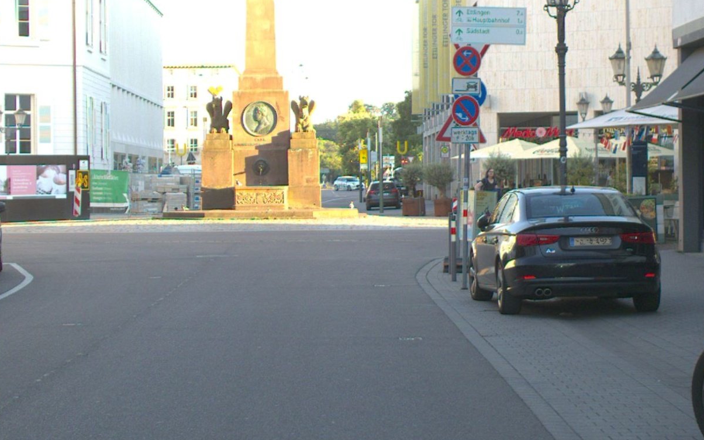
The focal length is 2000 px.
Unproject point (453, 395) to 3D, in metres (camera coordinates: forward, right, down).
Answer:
(13.82, 0.70, 1.21)

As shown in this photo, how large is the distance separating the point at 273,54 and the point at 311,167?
3790mm

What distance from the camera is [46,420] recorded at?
12300mm

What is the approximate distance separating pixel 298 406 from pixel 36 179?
2482 inches

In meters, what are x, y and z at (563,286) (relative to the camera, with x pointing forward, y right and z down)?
(21.26, 2.24, 0.69)

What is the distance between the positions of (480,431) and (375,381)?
2.98m

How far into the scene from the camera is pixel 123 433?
11.8m

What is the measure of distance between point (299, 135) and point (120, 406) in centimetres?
4828

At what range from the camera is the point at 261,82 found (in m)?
61.3

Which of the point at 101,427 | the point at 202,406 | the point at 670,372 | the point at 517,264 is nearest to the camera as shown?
the point at 101,427

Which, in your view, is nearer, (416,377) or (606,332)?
(416,377)

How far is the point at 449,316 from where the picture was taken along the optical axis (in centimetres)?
2200

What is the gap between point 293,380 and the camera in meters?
14.9

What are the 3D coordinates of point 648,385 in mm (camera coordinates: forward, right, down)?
(14744, 2173, 1208)

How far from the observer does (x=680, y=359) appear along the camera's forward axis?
1680 cm

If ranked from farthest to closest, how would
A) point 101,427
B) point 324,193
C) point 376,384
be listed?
point 324,193, point 376,384, point 101,427

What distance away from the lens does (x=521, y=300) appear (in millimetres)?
21973

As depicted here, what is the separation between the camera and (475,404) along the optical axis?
44.0 feet

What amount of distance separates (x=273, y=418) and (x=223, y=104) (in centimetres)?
4949

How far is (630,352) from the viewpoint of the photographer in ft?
58.5

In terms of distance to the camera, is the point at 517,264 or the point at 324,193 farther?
the point at 324,193

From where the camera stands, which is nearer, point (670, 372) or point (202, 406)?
point (202, 406)

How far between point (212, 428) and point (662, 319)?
10.2 m
